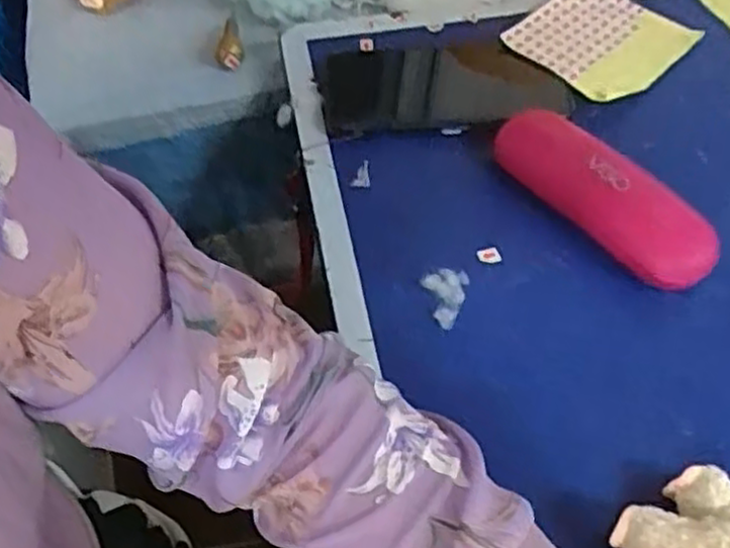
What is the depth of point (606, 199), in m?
0.441
